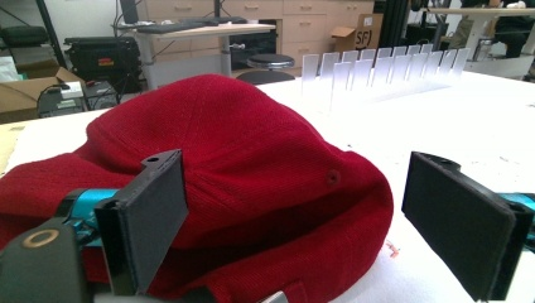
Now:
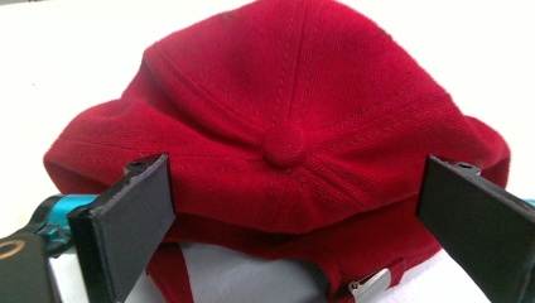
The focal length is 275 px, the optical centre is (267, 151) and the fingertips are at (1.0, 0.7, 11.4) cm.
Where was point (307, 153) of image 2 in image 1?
[186, 171]
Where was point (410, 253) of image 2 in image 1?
[305, 272]
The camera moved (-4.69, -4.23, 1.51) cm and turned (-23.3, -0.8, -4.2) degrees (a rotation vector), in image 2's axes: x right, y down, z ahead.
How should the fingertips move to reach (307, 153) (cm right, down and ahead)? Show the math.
Same point in image 1: (186, 171)
Lens distortion: small
With the camera's turn undone = (186, 171) rotated by (23.3, 0.8, 4.2) degrees = (188, 49)
Parallax in x = 188 - 307 = -119 px
Pixels from centre = 188 - 267 = -79 px
Depth = (focal length × move right - pixels from centre × move ahead) / parallax = (275 × (-4.69) - (-79) × 1.51) / (-119) = (-1289.75 - (-119.29)) / (-119) = -1170.46 / (-119) = 9.8 cm
Right of the camera = (x - centre x) × depth / focal length = (307 - 267) × 9.8 / 275 = 1.4 cm
Down from the camera = (y - centre y) × depth / focal length = (153 - 151) × 9.8 / 275 = 0.1 cm
Offset = (right, down, depth) - fingertips = (1.4, 0.1, 9.8) - (1.0, 0.7, 11.4) = (0.4, -0.6, -1.6) cm
Between the fingers? maybe
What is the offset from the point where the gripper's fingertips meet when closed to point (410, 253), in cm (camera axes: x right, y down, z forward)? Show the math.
Same point in image 1: (305, 272)
Lens distortion: small
With the camera's turn undone = (305, 272) rotated by (23.3, 0.8, 4.2) degrees = (301, 156)
Parallax in x = 301 - 410 = -109 px
Pixels from centre = 301 - 267 = 34 px
Depth = (focal length × move right - pixels from centre × move ahead) / parallax = (275 × (-4.69) - 34 × 1.51) / (-109) = (-1289.75 - 51.34) / (-109) = -1341.09 / (-109) = 12.3 cm
Right of the camera = (x - centre x) × depth / focal length = (410 - 267) × 12.3 / 275 = 6.4 cm
Down from the camera = (y - centre y) × depth / focal length = (253 - 151) × 12.3 / 275 = 4.6 cm
Offset = (right, down, depth) - fingertips = (6.4, 4.6, 12.3) - (1.0, 0.7, 11.4) = (5.4, 3.9, 0.9) cm
Between the fingers? no
